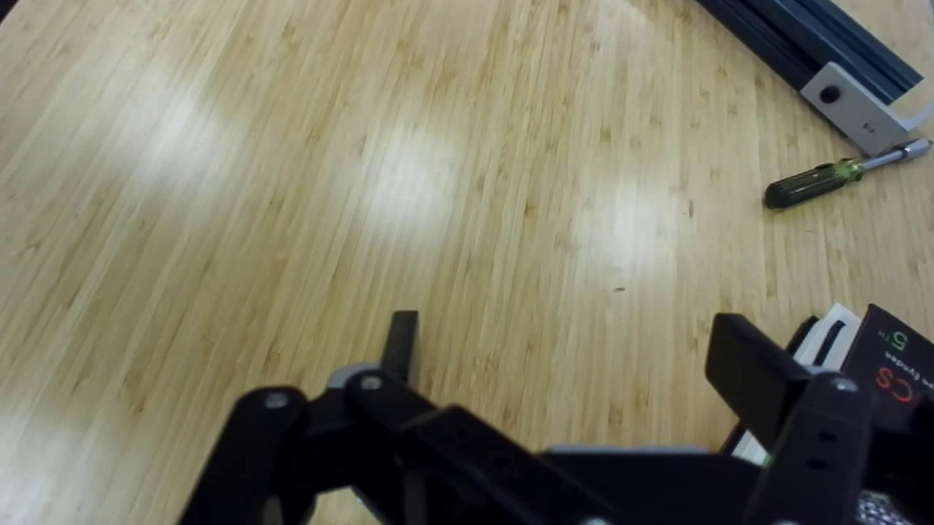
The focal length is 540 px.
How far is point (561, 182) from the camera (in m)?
0.389
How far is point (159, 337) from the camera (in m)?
0.307
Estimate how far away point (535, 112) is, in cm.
41.1
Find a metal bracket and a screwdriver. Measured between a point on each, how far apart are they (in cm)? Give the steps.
Metal bracket: pixel (853, 106), depth ~ 41.7 cm
Screwdriver: pixel (810, 184), depth ~ 38.9 cm
Difference across the image ~ 8.2 cm
Depth difference = 41.7 - 38.9 = 2.8 cm
Total distance = sqrt(difference across the image**2 + depth difference**2) = sqrt(8.2**2 + 2.8**2) = 8.7 cm
